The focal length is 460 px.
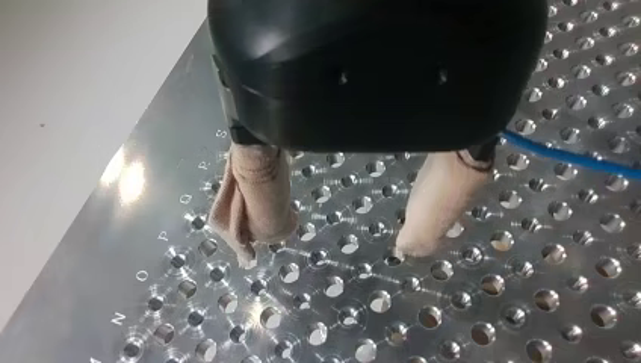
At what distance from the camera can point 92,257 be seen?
0.210 meters

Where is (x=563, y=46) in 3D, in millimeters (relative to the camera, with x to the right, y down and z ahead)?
(121, -77, 236)

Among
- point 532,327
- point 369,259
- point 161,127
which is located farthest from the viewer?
point 161,127

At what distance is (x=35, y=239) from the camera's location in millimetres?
220

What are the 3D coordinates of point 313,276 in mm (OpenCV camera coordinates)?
(-5, 34, 193)

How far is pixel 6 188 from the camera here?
0.239 meters

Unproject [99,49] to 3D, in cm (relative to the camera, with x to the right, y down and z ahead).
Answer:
(-14.0, -9.1, 28.6)

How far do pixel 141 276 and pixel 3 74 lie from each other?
185mm

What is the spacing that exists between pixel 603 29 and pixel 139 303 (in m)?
0.262

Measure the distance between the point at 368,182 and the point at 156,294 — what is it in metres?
0.105

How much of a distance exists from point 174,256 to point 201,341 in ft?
0.135

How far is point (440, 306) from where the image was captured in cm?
17.9

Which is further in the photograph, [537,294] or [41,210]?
[41,210]

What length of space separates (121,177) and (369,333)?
0.144 meters

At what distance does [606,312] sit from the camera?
170 mm

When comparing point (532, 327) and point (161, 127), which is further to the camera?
point (161, 127)

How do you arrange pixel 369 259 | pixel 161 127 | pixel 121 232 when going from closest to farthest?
pixel 369 259, pixel 121 232, pixel 161 127

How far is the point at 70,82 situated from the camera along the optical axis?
274 mm

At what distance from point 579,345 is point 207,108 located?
202mm

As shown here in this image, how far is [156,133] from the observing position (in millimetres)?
242

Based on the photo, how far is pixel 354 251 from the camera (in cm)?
19.5

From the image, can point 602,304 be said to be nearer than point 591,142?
Yes

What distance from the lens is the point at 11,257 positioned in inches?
8.51
